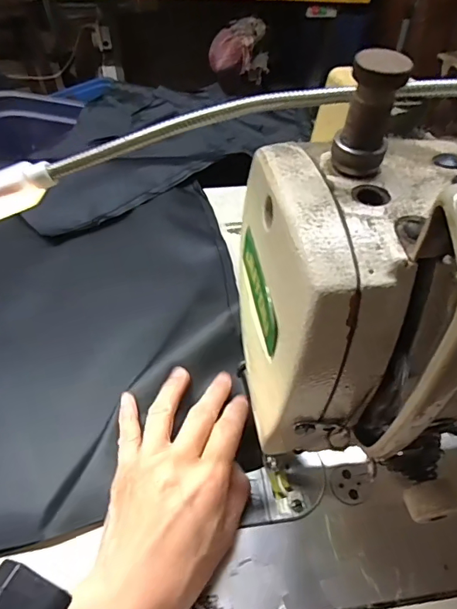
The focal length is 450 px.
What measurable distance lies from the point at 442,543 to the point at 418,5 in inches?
90.81

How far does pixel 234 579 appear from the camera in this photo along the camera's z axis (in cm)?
27.9

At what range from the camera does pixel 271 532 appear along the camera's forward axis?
0.970 feet

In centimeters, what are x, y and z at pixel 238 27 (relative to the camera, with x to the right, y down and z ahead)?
(3.1, -82.5, 134.4)

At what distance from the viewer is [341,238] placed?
127 mm

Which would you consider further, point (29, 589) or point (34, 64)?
point (34, 64)

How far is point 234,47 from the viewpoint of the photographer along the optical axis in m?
1.34

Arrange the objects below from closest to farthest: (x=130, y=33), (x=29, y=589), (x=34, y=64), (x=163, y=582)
(x=29, y=589), (x=163, y=582), (x=130, y=33), (x=34, y=64)

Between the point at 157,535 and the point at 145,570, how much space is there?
17 mm

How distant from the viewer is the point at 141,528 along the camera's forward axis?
0.25 m

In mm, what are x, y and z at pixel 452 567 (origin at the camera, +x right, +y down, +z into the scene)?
(142, 167, 288)

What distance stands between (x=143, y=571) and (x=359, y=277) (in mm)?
205

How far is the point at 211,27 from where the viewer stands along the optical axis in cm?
142.5

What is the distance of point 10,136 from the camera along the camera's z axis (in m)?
0.75

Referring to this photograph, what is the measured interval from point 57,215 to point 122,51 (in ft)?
4.34

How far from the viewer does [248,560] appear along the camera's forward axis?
286mm

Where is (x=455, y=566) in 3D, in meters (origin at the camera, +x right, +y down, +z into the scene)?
(0.145, 0.167, 0.288)

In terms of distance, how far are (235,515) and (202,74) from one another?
62.80 inches

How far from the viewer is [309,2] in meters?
1.29

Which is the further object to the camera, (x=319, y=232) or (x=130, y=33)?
(x=130, y=33)

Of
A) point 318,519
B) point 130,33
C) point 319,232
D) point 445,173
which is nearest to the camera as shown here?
point 319,232

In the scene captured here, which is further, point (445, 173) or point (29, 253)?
point (29, 253)

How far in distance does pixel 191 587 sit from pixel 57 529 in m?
0.10
